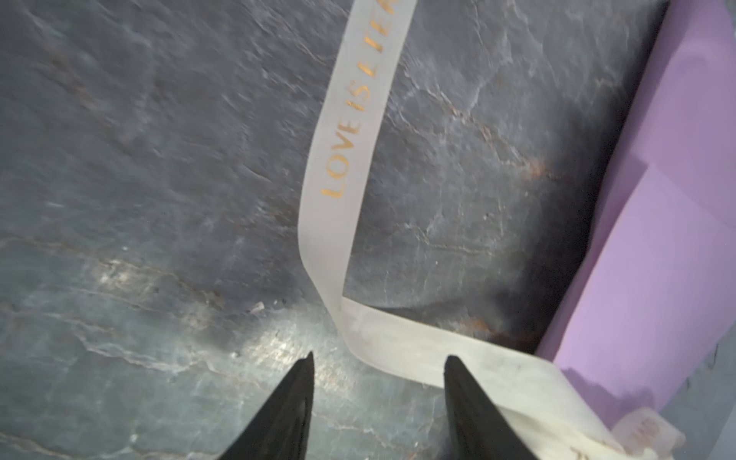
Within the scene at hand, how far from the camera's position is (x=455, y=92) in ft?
0.433

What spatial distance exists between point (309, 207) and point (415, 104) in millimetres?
68

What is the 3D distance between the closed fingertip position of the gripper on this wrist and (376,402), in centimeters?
6.8

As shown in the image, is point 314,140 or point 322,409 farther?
point 322,409

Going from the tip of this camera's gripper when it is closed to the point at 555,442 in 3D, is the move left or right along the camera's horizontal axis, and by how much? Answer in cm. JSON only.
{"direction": "right", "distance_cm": 9.3}

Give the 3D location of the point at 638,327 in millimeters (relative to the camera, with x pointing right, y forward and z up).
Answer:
(181, 177, -65)

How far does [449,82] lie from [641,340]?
213 mm

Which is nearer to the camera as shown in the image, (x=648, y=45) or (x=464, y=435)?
(x=464, y=435)

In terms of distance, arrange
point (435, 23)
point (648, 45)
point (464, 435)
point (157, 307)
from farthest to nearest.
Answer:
point (648, 45), point (435, 23), point (157, 307), point (464, 435)

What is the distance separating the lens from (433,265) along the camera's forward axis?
0.146 meters

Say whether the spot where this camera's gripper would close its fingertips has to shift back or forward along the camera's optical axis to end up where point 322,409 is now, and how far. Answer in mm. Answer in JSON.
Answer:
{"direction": "forward", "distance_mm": 40}

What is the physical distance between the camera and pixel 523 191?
162 mm

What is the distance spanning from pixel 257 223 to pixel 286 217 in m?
0.012

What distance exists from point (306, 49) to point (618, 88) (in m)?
0.212

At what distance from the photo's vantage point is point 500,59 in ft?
0.454

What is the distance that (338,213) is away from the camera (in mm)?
120

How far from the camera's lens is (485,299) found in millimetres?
165

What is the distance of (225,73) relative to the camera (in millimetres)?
95

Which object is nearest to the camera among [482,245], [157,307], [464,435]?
[464,435]

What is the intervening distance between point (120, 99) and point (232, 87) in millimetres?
34

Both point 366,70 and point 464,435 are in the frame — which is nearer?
point 464,435

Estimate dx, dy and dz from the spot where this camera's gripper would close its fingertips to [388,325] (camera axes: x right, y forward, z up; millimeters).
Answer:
(9, 44, 2)

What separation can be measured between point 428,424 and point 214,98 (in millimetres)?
201

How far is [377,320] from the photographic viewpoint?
0.135 m

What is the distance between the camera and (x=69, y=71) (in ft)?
0.262

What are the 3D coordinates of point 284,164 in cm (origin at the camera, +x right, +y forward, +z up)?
(-3.7, 10.8, 2.4)

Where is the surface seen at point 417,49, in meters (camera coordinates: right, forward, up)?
(0.021, 0.120, 0.077)
